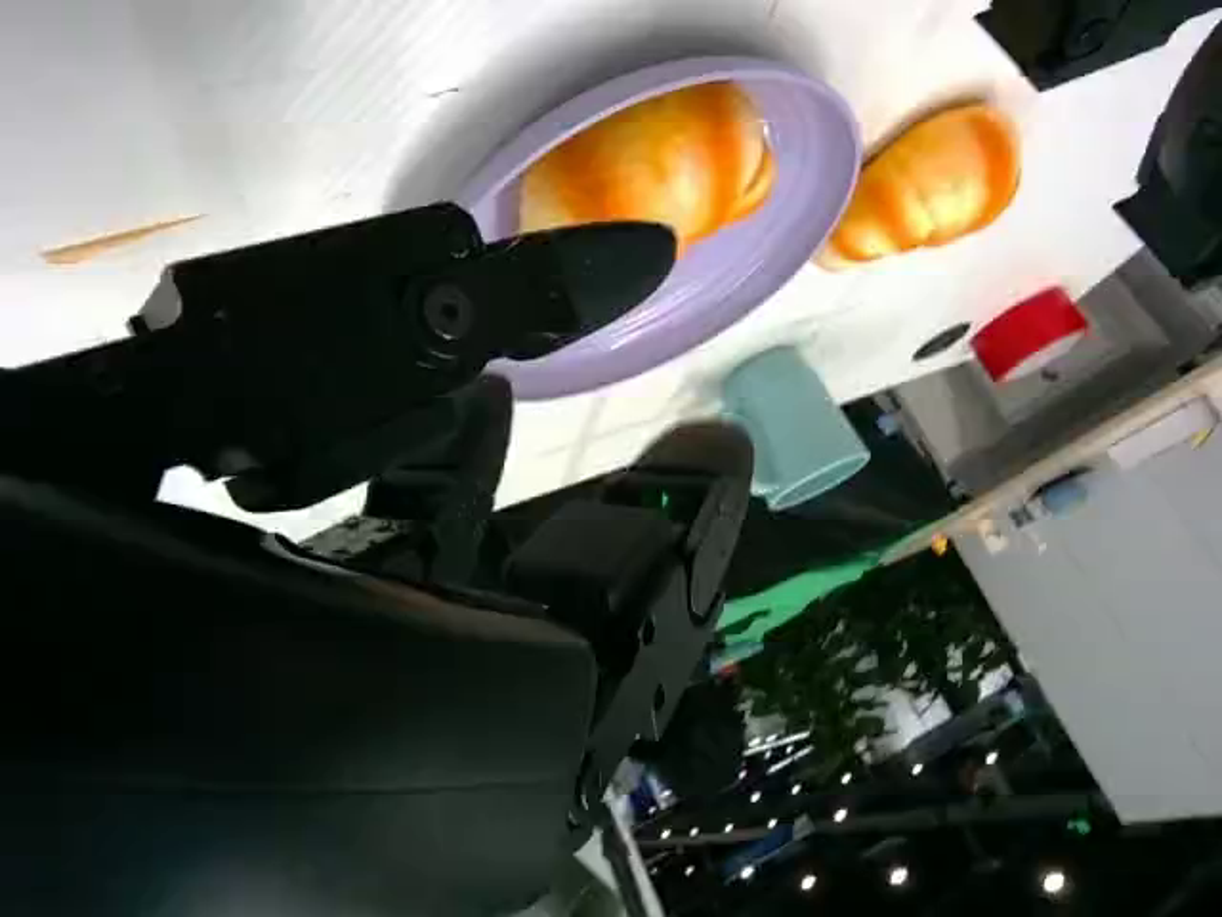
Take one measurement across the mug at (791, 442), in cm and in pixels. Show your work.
Physical span ≈ 11.1 cm
Edge pixels: (741, 363), (823, 492)
Span in pixels = √((823 - 741)² + (492 - 363)²) = 153 px
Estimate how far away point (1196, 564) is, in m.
1.816
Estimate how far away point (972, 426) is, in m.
1.928
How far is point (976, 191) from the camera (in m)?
0.338
